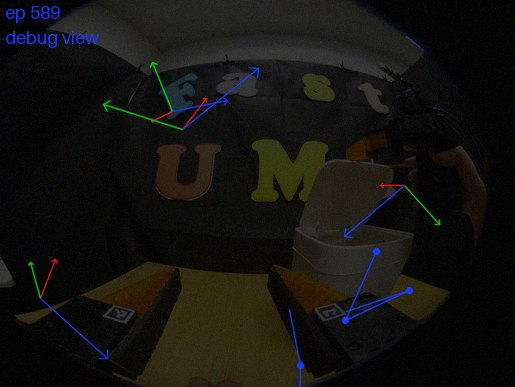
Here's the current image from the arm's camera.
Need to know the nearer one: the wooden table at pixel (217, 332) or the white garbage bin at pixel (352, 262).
the white garbage bin
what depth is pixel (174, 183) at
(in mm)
roughly 683 millimeters
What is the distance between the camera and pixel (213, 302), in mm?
roughly 399 millimeters
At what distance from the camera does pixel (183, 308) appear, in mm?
roughly 336 millimeters
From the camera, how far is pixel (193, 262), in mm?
roughly 647 millimeters
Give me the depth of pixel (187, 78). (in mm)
roughly 764 millimeters
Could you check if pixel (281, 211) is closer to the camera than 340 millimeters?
no
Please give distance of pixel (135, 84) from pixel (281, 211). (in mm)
roughly 1121 millimeters
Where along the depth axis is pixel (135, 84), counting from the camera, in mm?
roughly 677 millimeters
